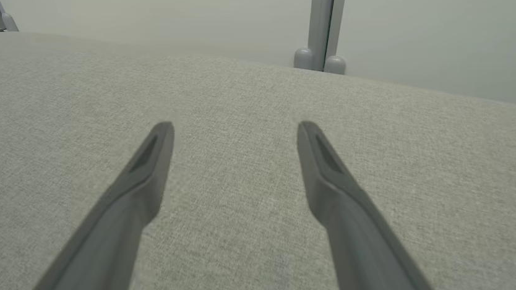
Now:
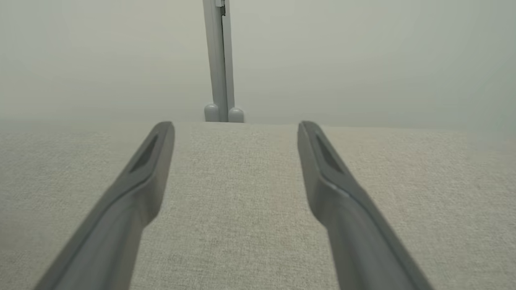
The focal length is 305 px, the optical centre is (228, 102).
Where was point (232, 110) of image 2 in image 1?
[331, 59]
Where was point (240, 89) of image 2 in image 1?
[348, 32]
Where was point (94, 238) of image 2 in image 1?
on the gripper
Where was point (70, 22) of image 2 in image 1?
out of view
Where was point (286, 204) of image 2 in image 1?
[494, 252]
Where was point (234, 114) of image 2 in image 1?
[333, 63]
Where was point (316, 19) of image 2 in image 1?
out of view
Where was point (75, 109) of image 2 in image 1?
[148, 37]
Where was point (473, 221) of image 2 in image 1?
out of view
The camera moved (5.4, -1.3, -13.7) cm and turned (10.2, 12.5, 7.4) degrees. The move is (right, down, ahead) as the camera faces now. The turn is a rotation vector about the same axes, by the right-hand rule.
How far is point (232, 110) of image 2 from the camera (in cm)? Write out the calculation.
In image 1: (331, 59)
Lens distortion: small
Corrected for the turn = (331, 59) rotated by (-10.2, -12.5, -7.4) degrees = (258, 106)
Disparity in x = 258 − 232 = 26 px
Pixels from centre = 258 − 228 = 30 px
Depth = (focal length × move right − pixels from centre × move ahead) ÷ disparity = (305 × 5.4 − 30 × (-13.7)) ÷ 26 = (1647 − (-411)) ÷ 26 = 2058 ÷ 26 = 79.2 cm
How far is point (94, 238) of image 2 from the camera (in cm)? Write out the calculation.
In image 1: it moves with the camera, so can't triangulate
Depth by eye ≈ 6.3 cm
